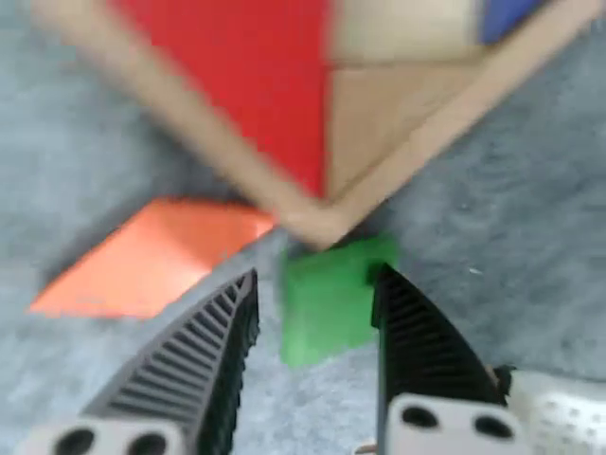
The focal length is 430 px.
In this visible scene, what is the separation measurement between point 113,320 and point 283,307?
0.06 m

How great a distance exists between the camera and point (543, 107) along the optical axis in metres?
0.12

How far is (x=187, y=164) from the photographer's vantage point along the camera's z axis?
11.8 cm

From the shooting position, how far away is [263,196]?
0.12 metres

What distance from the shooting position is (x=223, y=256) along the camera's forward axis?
12.2cm

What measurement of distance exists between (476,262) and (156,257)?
9.9 cm

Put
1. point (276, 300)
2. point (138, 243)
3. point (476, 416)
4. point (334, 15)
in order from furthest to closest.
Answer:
point (276, 300) > point (138, 243) > point (334, 15) > point (476, 416)

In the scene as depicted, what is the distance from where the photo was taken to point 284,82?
102mm

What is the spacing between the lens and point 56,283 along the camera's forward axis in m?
0.12

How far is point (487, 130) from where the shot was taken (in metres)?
0.12

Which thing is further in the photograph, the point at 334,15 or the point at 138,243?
the point at 138,243

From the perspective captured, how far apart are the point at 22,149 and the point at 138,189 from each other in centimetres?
3.1

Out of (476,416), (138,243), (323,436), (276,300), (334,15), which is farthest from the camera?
(323,436)

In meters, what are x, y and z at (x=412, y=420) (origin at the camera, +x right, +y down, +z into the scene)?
(0.019, 0.033, 0.075)

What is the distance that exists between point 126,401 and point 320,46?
0.09m

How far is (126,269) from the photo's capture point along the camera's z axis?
12.2cm

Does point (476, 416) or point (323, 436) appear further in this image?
point (323, 436)

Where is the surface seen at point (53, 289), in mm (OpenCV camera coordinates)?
(-72, 17, 123)

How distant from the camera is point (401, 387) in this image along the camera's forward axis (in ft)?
0.27

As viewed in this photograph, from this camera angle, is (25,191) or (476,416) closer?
(476,416)

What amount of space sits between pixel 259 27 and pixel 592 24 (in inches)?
3.30

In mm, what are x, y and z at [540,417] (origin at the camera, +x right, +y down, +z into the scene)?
(85, 67, 153)

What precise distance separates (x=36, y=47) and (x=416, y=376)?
116 mm
